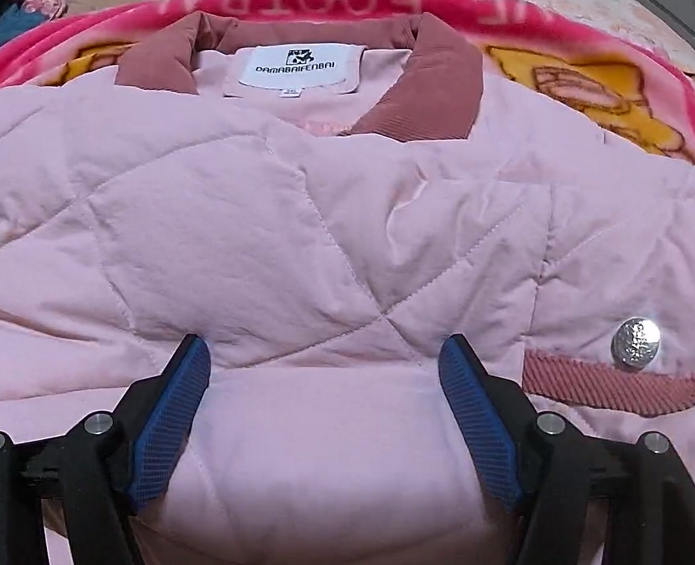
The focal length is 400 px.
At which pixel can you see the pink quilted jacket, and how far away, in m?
(302, 232), 0.112 m

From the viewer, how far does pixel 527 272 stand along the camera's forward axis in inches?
4.46

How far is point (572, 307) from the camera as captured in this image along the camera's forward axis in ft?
0.358

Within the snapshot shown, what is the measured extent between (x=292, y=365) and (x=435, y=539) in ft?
0.196

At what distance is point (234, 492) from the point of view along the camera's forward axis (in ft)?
0.256

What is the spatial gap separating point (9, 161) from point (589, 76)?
1.377ft

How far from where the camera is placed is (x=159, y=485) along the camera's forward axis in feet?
0.225

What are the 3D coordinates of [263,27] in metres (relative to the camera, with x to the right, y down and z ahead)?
(-0.064, -0.198, 0.261)

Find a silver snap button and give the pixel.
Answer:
(637, 334)

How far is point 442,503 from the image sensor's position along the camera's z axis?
77mm

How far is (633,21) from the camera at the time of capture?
1.444ft

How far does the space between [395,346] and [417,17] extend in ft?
0.811

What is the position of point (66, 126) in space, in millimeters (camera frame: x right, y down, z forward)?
(-116, -62, 125)

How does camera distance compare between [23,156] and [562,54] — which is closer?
[23,156]

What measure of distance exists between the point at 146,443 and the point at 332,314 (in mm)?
59

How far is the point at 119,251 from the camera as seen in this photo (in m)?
0.109

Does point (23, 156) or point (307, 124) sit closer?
point (23, 156)

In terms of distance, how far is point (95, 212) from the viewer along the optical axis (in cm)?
11.2

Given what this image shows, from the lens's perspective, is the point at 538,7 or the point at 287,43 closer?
the point at 287,43
